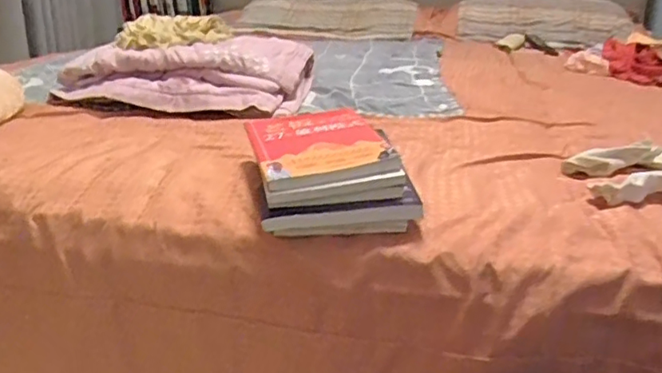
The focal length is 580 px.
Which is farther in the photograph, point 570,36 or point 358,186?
point 570,36

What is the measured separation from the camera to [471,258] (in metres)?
0.593

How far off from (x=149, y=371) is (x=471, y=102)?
3.264 ft

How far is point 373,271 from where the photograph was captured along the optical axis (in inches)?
23.81

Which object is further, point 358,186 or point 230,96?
point 230,96

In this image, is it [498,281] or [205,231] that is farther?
[205,231]

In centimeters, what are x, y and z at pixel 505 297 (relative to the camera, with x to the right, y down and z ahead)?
(17.4, 11.1, 58.1)

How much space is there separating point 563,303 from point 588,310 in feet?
0.080

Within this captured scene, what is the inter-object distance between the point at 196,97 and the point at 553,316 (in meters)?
0.735

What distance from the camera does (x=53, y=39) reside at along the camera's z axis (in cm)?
261.5

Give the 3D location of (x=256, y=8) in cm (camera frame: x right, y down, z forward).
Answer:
(-35.4, -84.9, 274.9)

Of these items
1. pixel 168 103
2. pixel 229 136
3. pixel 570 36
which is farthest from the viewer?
pixel 570 36

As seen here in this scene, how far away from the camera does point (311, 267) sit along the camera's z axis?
61.8 cm

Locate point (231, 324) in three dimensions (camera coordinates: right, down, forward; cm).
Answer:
(-11.2, 15.6, 65.5)

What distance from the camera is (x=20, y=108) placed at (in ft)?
3.468

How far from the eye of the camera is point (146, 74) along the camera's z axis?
110.0cm

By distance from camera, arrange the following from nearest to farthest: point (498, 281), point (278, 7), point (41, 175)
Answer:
point (498, 281), point (41, 175), point (278, 7)

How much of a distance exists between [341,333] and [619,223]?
1.060 ft

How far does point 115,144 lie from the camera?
90.8cm

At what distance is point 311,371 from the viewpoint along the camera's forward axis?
2.118 feet

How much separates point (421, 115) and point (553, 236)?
0.479 meters

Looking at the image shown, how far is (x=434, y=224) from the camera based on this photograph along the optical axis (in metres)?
0.632

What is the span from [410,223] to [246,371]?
25.4 centimetres
